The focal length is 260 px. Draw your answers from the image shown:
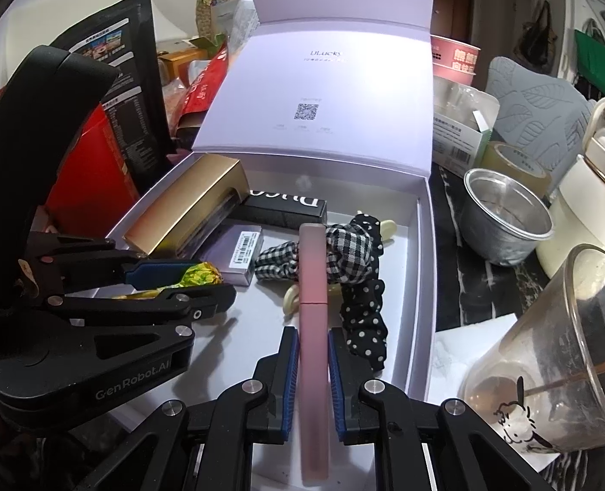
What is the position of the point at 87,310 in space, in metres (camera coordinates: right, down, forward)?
(-0.079, 0.022, 0.070)

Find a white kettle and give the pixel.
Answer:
(597, 204)

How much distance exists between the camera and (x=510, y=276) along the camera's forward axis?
184 mm

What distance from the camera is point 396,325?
0.16 m

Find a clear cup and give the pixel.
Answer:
(576, 358)

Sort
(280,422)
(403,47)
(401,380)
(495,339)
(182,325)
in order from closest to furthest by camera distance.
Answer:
(280,422) < (182,325) < (401,380) < (495,339) < (403,47)

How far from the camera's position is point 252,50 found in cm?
25.4

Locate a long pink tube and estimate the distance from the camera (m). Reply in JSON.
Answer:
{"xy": [312, 315], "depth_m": 0.121}

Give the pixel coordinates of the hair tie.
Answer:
(365, 328)

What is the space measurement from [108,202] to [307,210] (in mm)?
198

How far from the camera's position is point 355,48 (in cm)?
22.3

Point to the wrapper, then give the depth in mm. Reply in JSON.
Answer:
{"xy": [200, 278], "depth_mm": 152}

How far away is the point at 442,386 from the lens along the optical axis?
0.422 feet

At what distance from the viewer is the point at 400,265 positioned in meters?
0.20

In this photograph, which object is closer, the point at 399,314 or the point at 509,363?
the point at 509,363

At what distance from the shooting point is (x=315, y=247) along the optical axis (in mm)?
134

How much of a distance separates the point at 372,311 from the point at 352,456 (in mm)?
85

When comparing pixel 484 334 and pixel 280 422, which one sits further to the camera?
pixel 484 334

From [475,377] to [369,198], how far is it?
0.528 feet

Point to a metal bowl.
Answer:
[505, 216]

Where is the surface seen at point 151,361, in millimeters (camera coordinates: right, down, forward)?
(-52, 38, 73)

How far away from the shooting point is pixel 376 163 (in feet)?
0.64

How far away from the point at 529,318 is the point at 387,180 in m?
0.15
